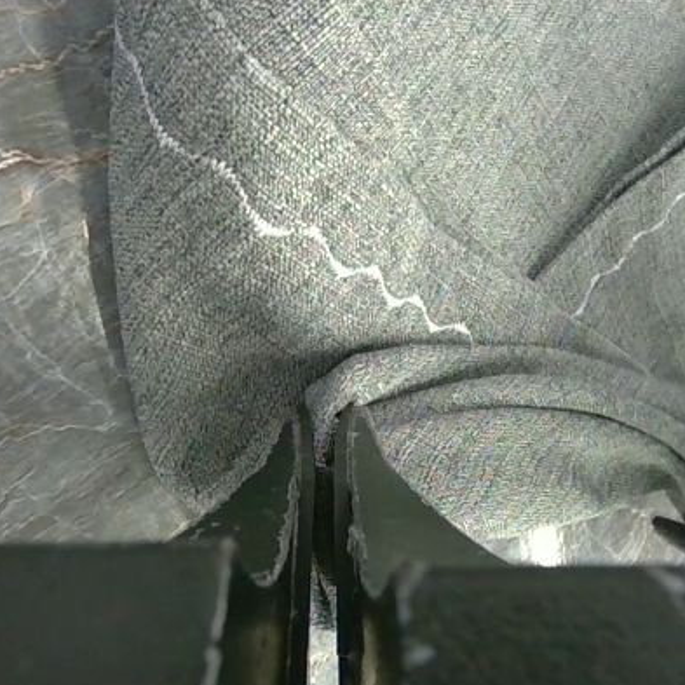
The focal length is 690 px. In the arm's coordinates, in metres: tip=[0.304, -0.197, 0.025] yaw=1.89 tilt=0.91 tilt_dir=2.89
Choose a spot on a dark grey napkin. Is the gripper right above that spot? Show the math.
Dark grey napkin: pixel (427, 168)
Where the gripper would land: (282, 404)
Gap right in the picture ≈ 0.034 m
Gap up in the picture ≈ 0.056 m
Picture right, in the arm's axes = (cos(yaw), sin(yaw)) = (cos(1.89), sin(1.89)) = (-0.314, 0.949)
Picture up, in the arm's axes = (-sin(yaw), cos(yaw)) = (-0.949, -0.314)
Move = gap right × picture right + gap up × picture up = 0.034 × (-0.314, 0.949) + 0.056 × (-0.949, -0.314) = (-0.064, 0.015) m
Goal = tip + move = (0.304, -0.197) + (-0.064, 0.015) = (0.240, -0.182) m
Length of the move = √((-0.064)² + 0.015²) = 0.066 m
Lined up (within 0.02 m)? 0.066 ≥ 0.02, so no
